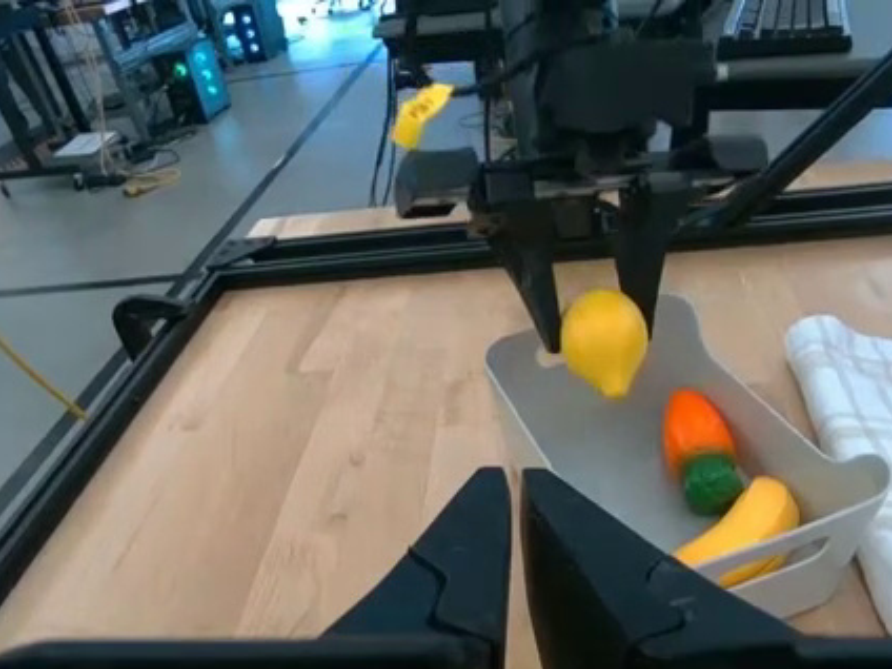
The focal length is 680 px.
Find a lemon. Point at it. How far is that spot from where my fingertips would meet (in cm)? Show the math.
Where the fingertips would meet: pixel (518, 504), depth: about 11.0 cm
Lemon: pixel (602, 318), depth: about 32.1 cm
Ahead = object depth - fingertip depth = 32.1 - 11.0 = 21.1 cm
Right of the fingertips: about 5.9 cm
Down from the fingertips: about -5.1 cm
Total distance = sqrt(ahead^2 + right^2 + down^2) = sqrt(21.1^2 + 5.9^2 + (-5.1)^2) = 22.5 cm
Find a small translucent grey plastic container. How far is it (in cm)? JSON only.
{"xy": [583, 434], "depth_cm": 45.2}
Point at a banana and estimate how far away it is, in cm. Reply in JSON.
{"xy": [760, 516], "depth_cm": 34.1}
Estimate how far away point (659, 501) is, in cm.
39.8
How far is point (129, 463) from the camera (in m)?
0.503
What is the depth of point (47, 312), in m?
2.728
